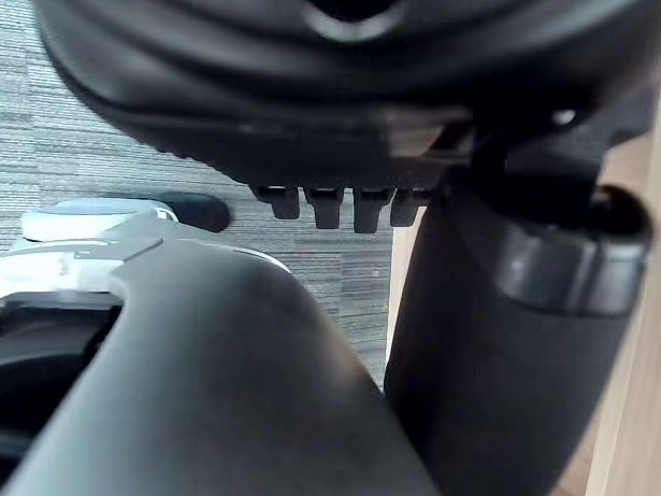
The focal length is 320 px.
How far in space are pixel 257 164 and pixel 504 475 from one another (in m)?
0.07

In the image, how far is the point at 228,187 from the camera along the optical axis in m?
0.57

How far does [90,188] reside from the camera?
1.680 feet

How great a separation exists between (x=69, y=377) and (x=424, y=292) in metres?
0.09

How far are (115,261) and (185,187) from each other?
1.575ft

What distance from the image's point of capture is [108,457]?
43 mm

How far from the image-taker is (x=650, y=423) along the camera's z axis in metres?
0.31

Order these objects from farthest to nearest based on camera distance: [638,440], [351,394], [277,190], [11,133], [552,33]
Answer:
1. [11,133]
2. [638,440]
3. [277,190]
4. [351,394]
5. [552,33]

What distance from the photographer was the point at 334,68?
4.3 centimetres

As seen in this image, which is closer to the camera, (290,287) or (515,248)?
(515,248)

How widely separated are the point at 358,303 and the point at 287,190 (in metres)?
0.60

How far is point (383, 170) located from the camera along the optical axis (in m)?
0.07

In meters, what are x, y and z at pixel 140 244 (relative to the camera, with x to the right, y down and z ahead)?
(-0.080, -0.001, 0.140)

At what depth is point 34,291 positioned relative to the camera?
0.11m

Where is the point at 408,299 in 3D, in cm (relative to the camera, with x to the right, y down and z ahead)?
(1.6, 1.0, 6.3)

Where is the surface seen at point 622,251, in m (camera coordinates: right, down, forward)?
(0.036, 0.000, 0.038)

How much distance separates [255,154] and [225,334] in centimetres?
3.7

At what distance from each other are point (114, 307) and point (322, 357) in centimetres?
6.6

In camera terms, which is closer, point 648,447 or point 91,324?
point 91,324

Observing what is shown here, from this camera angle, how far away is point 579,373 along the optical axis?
44 millimetres

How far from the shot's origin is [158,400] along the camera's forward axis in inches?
1.99

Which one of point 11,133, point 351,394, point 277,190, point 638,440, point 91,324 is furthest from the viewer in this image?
point 11,133

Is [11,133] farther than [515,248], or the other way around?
[11,133]
